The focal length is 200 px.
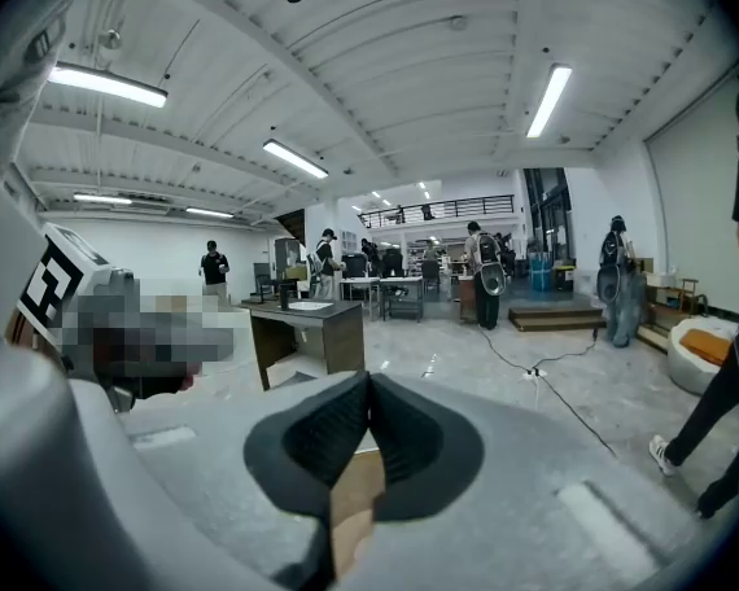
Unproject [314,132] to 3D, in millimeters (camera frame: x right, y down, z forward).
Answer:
(-766, -2228, 2093)

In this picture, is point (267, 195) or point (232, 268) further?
point (232, 268)

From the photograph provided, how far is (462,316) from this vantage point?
3354 millimetres

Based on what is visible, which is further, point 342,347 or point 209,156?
point 209,156

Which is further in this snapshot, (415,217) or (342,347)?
(415,217)

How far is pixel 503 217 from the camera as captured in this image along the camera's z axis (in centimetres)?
489.5

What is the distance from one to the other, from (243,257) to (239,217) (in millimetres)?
1200

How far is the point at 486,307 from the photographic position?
8.917 feet

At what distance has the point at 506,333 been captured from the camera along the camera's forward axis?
99.09 inches

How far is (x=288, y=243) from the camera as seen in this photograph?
16.750ft

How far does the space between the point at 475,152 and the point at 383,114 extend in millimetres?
1910

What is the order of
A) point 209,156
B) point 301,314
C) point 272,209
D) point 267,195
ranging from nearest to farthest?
point 301,314, point 209,156, point 267,195, point 272,209

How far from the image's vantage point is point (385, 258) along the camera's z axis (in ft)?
15.385

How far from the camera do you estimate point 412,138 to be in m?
2.370

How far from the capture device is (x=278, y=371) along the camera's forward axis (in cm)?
193.4

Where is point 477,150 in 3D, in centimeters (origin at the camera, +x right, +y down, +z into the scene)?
(192.7, -248.5, 261.2)

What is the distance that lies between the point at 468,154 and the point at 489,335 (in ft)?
10.212

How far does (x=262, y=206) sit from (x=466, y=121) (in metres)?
5.016

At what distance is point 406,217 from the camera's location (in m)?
5.306

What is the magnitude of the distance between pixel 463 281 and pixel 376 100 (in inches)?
116.31

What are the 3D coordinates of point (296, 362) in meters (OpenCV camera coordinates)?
(-0.671, 0.627, 1.712)

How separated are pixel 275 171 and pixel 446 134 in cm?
306.8

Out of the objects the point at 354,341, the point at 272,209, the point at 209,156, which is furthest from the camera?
the point at 272,209
